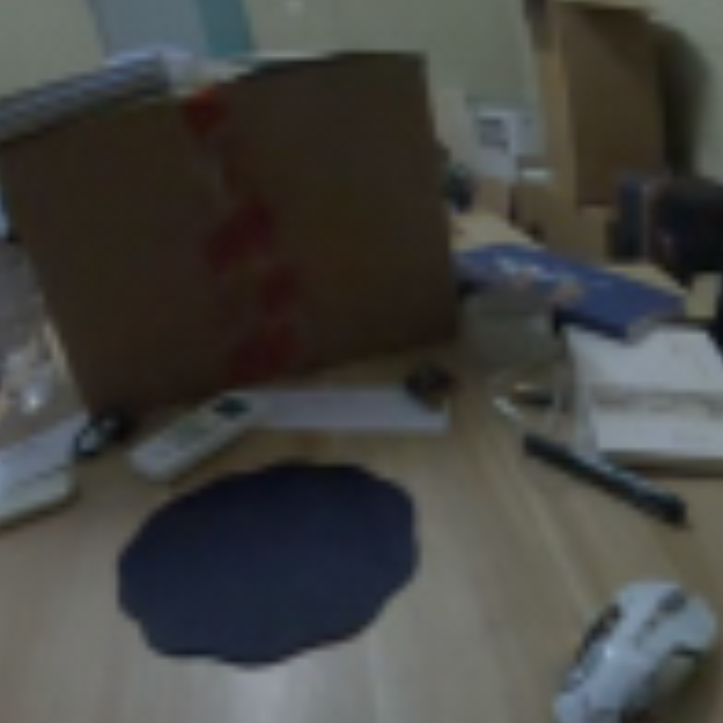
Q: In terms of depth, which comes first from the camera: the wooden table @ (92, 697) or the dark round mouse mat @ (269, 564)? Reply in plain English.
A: The wooden table, it seems.
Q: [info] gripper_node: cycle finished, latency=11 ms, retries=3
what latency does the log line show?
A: 11 ms
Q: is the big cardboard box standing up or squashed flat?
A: it's standing up on the table.
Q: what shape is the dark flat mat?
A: roundish with a wavy edge
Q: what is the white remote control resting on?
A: the remote is lying on the wooden table.
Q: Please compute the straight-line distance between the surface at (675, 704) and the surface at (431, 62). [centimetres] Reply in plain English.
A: They're about 388.8cm apart.
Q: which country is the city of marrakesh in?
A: morocco
